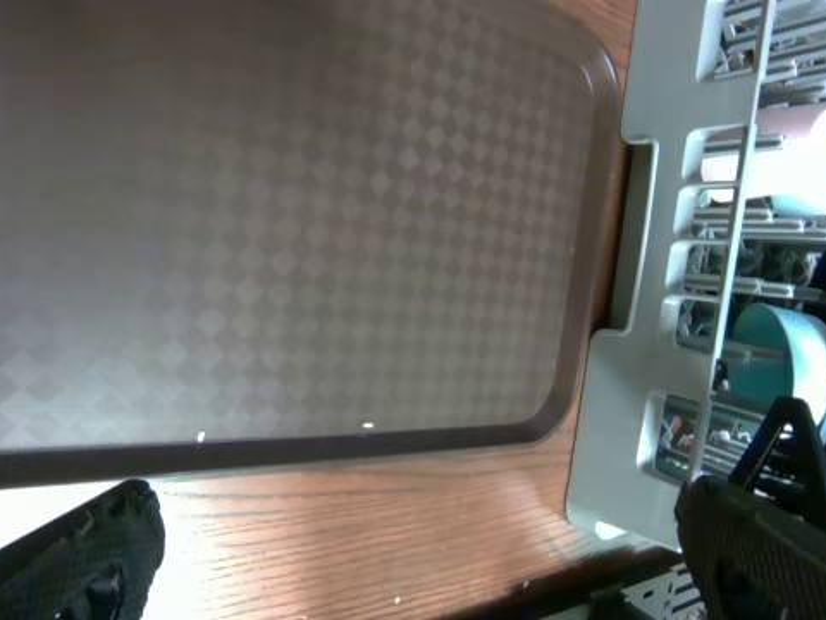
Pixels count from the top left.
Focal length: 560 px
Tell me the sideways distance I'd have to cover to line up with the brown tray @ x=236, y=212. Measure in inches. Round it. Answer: 4 inches left
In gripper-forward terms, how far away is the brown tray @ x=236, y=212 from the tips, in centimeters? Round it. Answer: Around 21 centimeters
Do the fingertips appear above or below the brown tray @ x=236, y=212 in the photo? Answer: Below
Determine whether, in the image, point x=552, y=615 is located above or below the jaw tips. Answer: Below
